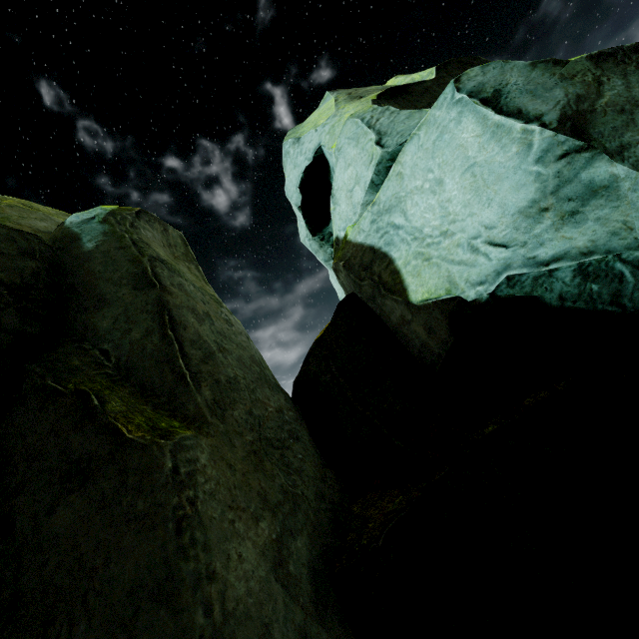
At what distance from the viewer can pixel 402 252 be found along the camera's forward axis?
8.41 ft

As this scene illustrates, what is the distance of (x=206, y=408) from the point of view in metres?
1.99

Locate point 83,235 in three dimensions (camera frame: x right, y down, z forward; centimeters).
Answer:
(-206, -74, 279)

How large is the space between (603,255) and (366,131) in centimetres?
213

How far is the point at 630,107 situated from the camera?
1.67 meters

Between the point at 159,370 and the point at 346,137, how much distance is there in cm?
270

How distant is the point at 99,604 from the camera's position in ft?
3.71

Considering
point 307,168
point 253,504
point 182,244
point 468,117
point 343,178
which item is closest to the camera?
point 253,504

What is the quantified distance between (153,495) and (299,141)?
4.51 metres

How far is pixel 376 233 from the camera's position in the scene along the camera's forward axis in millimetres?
2789

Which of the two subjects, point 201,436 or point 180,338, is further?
point 180,338

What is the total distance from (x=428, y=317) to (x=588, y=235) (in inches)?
37.4

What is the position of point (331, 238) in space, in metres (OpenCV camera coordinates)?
(0.19, -1.24, 4.85)

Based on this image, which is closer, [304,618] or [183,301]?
[304,618]

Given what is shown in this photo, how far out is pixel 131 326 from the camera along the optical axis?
218 centimetres

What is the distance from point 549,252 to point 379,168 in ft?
5.06

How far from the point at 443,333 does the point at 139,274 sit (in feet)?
7.52

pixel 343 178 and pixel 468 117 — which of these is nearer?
pixel 468 117

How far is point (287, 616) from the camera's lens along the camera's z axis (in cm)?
135

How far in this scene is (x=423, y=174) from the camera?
2.28 metres

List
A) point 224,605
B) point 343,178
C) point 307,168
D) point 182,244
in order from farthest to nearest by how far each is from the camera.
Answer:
point 307,168 > point 182,244 > point 343,178 > point 224,605

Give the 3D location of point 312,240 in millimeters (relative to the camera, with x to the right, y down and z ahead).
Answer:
(-117, -1245, 5012)

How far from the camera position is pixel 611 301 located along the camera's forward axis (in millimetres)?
1737
